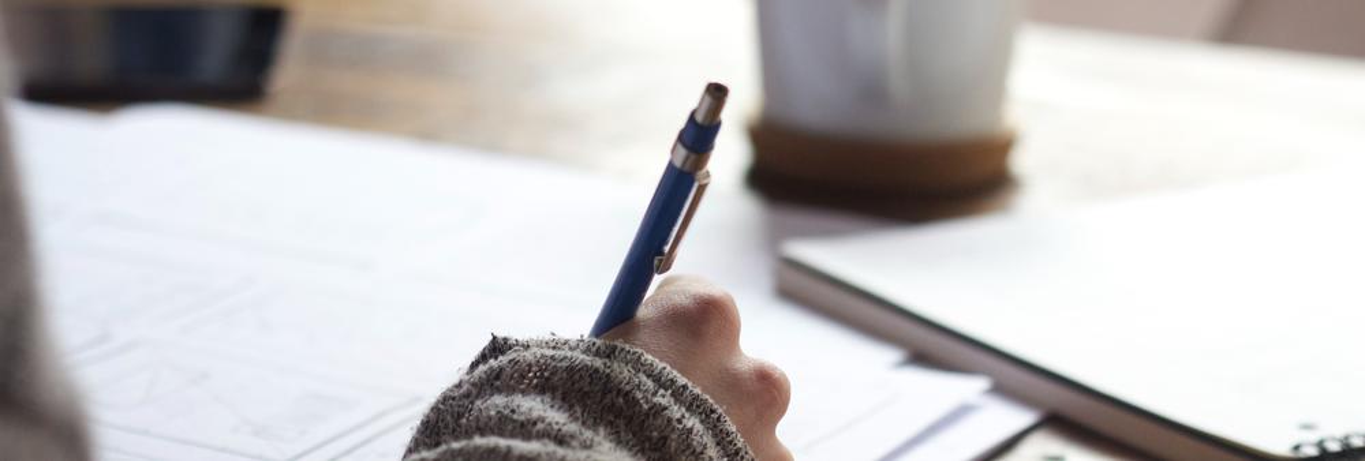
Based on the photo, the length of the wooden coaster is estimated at 0.112 m.
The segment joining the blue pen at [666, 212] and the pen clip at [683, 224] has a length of 0.008 m.
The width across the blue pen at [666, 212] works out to 0.012 m.
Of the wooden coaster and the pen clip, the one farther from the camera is the wooden coaster.
